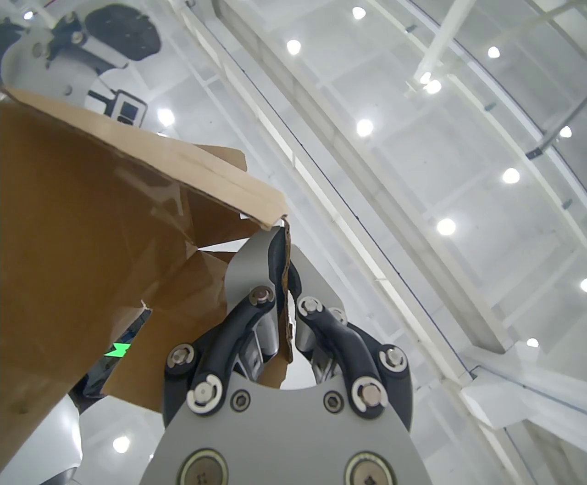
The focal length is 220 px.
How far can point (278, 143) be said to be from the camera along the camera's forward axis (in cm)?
668.4

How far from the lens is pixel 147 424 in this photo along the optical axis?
6611mm

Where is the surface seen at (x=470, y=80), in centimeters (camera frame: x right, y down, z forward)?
(280.2, -255.2, 305.3)

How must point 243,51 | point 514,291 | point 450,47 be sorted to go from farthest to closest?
point 243,51, point 514,291, point 450,47

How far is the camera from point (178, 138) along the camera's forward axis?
310.52 inches

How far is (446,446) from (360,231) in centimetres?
720.4

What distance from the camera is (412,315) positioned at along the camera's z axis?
17.625ft

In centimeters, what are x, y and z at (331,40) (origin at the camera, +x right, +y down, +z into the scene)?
(147.2, -669.3, 670.3)

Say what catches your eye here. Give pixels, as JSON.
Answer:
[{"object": "carton", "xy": [91, 239]}]

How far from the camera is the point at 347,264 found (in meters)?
7.388

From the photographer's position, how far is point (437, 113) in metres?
6.421

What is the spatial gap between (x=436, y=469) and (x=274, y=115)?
37.688 ft

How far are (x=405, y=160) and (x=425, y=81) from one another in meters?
4.055

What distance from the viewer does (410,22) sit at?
3.144m

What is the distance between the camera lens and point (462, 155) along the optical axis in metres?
6.275

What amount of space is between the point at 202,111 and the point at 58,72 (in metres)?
9.684

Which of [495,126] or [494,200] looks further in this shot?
[494,200]
